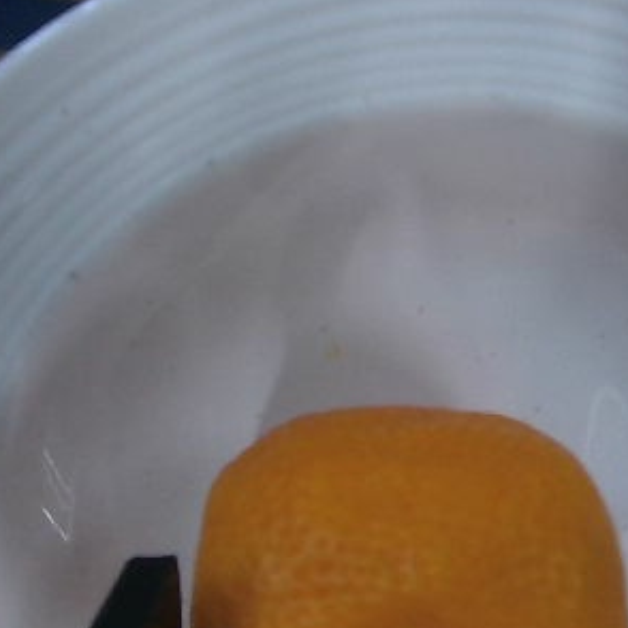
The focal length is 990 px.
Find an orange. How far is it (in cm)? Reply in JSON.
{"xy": [409, 586], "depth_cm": 15.4}
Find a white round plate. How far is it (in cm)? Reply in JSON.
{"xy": [537, 163], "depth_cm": 18.3}
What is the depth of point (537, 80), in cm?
17.4
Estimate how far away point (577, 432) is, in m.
0.215
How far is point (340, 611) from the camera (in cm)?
15.3
